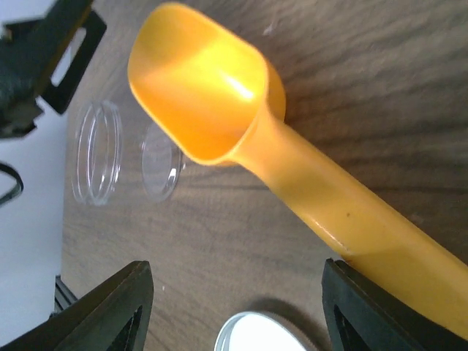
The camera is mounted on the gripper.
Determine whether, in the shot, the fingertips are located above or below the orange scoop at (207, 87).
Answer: The fingertips appear below the orange scoop at (207, 87) in the shot.
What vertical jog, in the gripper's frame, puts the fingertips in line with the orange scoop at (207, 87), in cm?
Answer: Move 4.7 cm up.
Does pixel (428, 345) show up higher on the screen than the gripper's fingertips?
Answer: No.
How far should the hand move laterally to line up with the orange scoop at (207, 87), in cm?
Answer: 1.8 cm to the left, more or less.
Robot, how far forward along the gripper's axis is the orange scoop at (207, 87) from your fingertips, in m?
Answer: Looks like 0.109 m.
